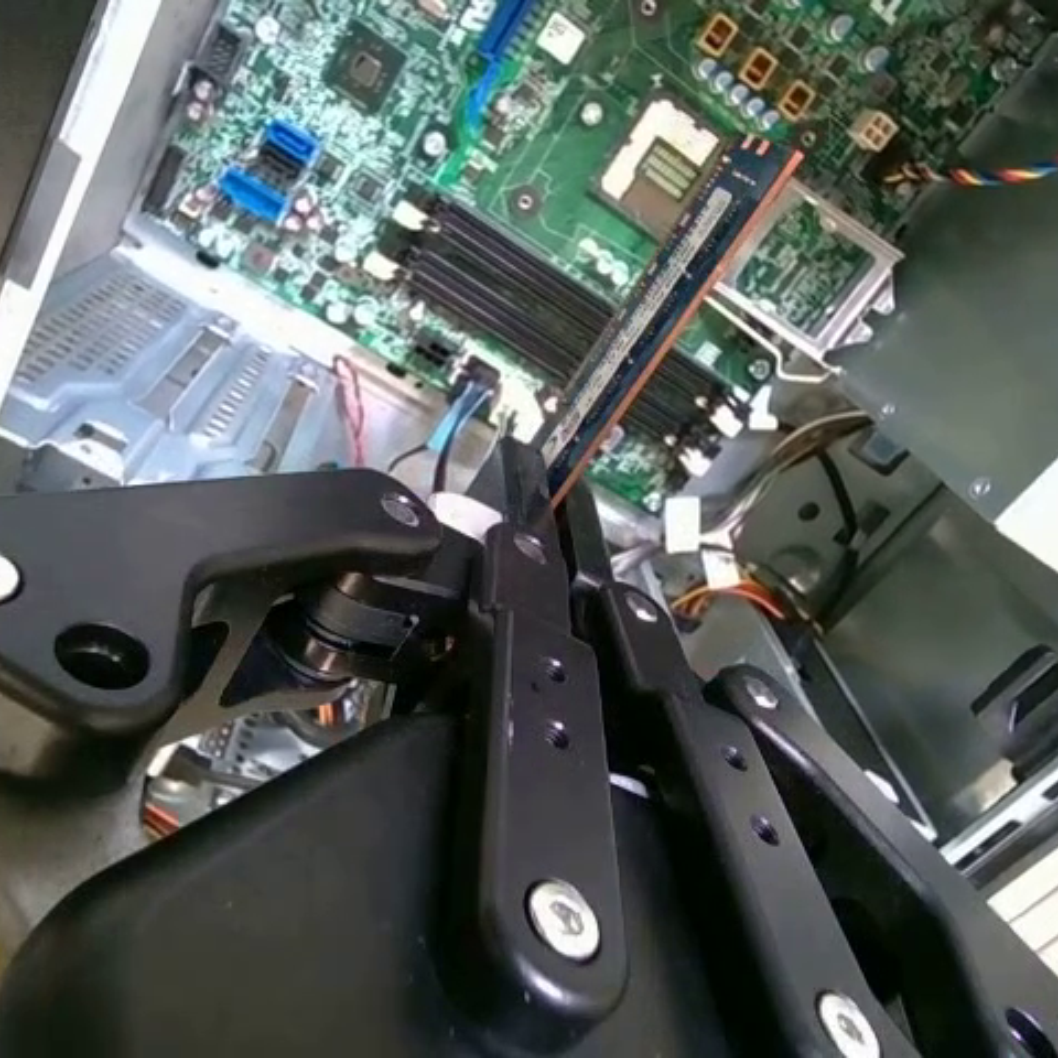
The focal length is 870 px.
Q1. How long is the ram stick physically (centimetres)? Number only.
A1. 6.0

